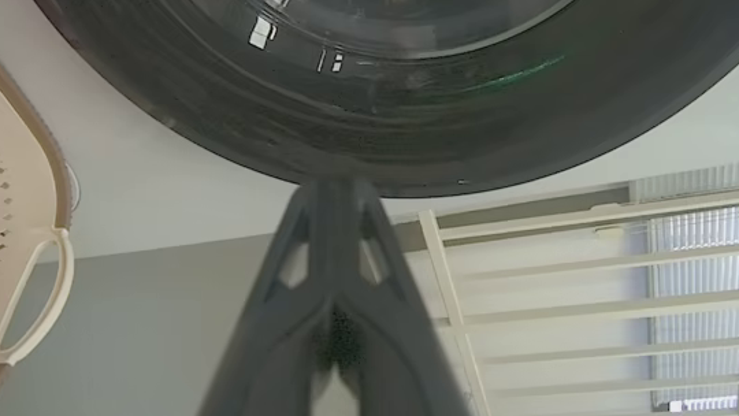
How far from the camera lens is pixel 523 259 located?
75.43 inches

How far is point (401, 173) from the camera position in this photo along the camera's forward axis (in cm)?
50.6

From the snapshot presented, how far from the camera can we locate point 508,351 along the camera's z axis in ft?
6.94

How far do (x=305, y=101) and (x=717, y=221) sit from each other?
1601mm

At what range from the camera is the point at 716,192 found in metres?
1.71

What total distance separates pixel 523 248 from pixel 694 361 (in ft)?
2.20

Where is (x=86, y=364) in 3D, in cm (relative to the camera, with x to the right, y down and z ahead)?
(-32.4, 18.0, 76.3)

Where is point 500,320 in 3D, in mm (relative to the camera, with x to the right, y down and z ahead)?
(383, 328, 2020)

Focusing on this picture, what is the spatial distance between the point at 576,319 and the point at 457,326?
1.177 feet

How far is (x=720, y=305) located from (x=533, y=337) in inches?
20.55

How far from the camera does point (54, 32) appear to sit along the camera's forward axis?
48.2 centimetres

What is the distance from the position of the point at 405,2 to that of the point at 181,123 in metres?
0.19

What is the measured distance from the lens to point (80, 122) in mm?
526

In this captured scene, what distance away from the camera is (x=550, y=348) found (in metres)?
2.10

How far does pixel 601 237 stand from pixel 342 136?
1514mm

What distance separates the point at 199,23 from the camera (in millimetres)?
457

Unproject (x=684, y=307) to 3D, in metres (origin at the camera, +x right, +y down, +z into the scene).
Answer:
(0.882, 0.274, 1.932)

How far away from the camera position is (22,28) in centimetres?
47.9
